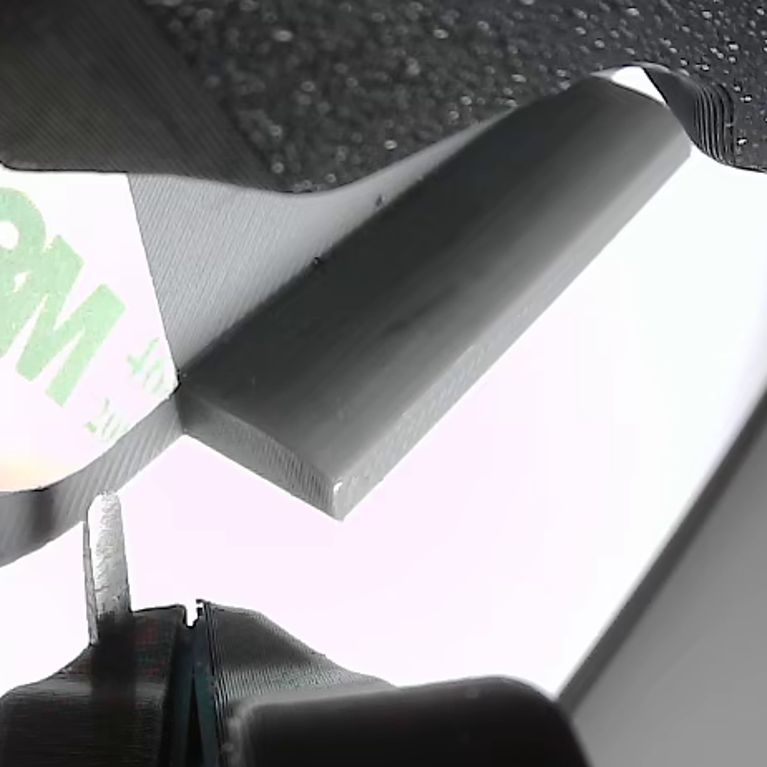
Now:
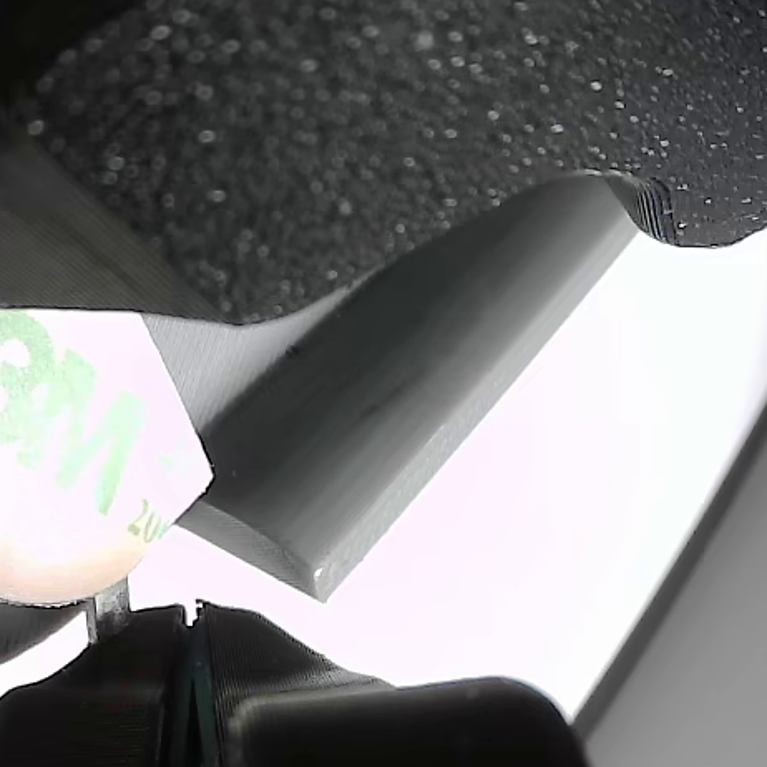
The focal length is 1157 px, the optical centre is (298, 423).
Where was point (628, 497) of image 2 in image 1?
[628, 466]
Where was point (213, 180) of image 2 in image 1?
[280, 16]
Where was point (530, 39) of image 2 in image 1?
out of view
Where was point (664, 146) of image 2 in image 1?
[733, 51]
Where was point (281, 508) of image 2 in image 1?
[300, 419]
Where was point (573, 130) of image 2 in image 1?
[648, 16]
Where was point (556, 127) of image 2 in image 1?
[632, 10]
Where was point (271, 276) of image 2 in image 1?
[328, 138]
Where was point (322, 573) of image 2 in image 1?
[342, 488]
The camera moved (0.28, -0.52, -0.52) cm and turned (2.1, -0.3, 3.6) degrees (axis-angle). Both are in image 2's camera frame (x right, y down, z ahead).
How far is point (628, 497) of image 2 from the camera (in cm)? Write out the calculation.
Match in image 1: (628, 466)
Lens distortion: too large to triangulate
Depth by eye ≈ 49.4 cm
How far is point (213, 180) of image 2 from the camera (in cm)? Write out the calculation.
Match in image 1: (280, 16)
Lens distortion: too large to triangulate
Depth by eye ≈ 6.0 cm
